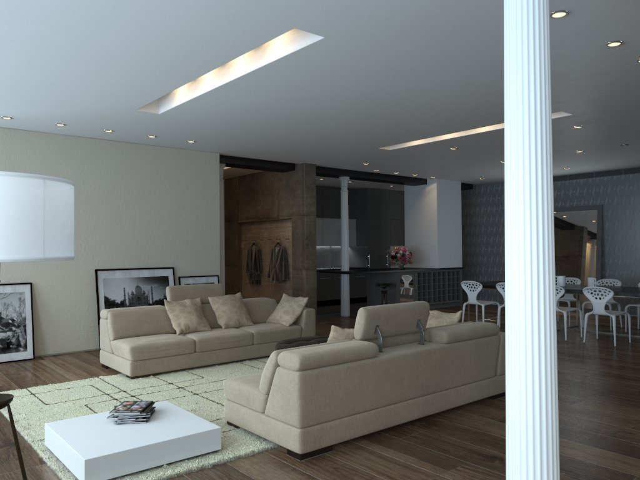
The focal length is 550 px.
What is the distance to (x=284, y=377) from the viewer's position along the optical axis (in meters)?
3.77

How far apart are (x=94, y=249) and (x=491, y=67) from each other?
5782 millimetres

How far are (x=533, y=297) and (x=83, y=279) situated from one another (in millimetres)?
7080

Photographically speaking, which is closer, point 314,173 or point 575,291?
point 575,291

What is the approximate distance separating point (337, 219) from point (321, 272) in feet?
9.65

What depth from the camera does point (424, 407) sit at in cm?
443

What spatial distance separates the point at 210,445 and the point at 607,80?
4.81 metres

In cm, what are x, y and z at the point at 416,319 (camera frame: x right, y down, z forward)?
(81, 67, 467)

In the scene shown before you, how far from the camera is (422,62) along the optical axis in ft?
15.6

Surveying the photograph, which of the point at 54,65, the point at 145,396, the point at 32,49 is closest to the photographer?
the point at 32,49

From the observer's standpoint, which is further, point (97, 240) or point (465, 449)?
point (97, 240)

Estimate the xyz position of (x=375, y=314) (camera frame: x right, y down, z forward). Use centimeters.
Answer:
(44, 58, 434)

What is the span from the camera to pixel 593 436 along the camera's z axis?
4.10 meters

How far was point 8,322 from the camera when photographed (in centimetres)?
704

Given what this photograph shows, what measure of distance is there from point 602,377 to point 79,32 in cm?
594

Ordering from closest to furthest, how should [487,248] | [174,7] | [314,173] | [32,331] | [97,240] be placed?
[174,7], [32,331], [97,240], [314,173], [487,248]

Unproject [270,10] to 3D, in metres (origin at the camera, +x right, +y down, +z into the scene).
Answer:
(-0.33, -1.53, 3.71)

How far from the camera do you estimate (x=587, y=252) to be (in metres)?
11.8

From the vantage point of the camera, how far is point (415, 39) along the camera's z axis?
4.24m

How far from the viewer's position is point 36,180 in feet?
7.72

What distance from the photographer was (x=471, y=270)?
46.5 ft

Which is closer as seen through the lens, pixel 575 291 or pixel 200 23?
pixel 200 23

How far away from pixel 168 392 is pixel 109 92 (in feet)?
10.0
